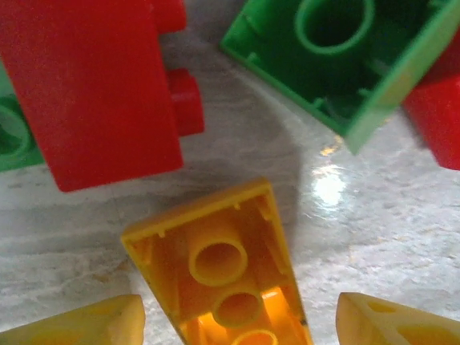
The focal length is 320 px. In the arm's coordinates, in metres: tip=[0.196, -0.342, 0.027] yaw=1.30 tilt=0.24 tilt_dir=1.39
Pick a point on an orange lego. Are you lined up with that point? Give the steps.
Orange lego: pixel (223, 277)
Spot straight below the gripper: (239, 311)
Gap right in the picture: about -0.006 m
Gap up in the picture: about 0.022 m
Picture right, in the arm's axes = (cos(yaw), sin(yaw)) = (cos(1.30), sin(1.30)) = (0.267, 0.964)
Picture up, in the arm's axes = (-sin(yaw), cos(yaw)) = (-0.964, 0.267)
Move = gap right * picture right + gap up * picture up = -0.006 * (0.267, 0.964) + 0.022 * (-0.964, 0.267) = (-0.023, 0.000) m
Goal = tip + move = (0.196, -0.342) + (-0.023, 0.000) = (0.173, -0.342) m
Distance to move = sqrt((-0.023)^2 + 0.000^2) = 0.023 m
Lined up (within 0.02 m)? 0.023 >= 0.02, so no
